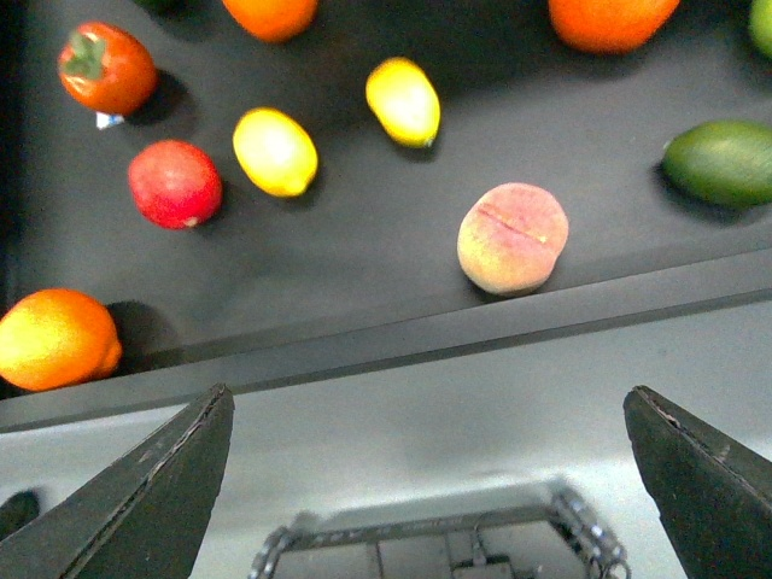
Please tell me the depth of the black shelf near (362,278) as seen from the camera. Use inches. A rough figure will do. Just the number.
17
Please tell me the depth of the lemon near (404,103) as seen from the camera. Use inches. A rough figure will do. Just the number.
16
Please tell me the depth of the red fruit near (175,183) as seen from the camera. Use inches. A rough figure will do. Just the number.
16
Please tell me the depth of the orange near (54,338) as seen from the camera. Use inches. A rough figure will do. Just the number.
16
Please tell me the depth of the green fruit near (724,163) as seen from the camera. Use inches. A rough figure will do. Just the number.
13
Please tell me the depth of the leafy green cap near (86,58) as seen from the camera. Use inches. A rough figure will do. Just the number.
18
